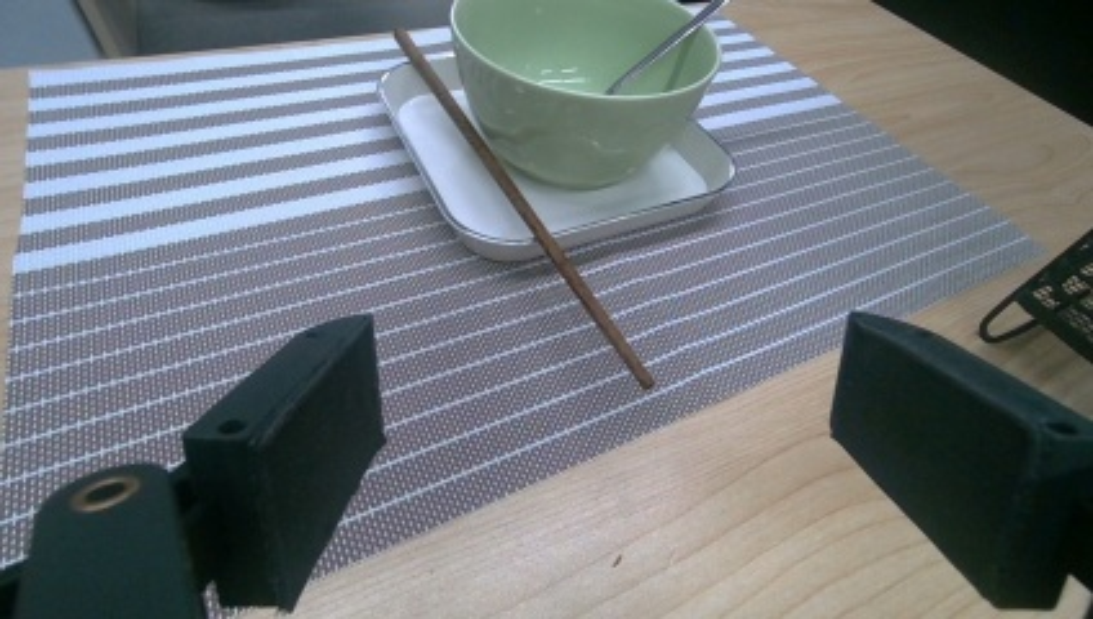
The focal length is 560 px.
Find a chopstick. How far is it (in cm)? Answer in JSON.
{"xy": [496, 168], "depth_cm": 24.5}
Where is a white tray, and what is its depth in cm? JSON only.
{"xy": [684, 176], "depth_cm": 29.5}
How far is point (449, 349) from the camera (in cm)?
21.3
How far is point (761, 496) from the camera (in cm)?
19.1
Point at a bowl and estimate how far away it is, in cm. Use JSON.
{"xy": [545, 50], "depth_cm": 29.4}
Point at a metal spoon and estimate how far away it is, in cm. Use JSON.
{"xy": [674, 39], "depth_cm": 26.8}
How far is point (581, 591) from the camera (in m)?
0.17
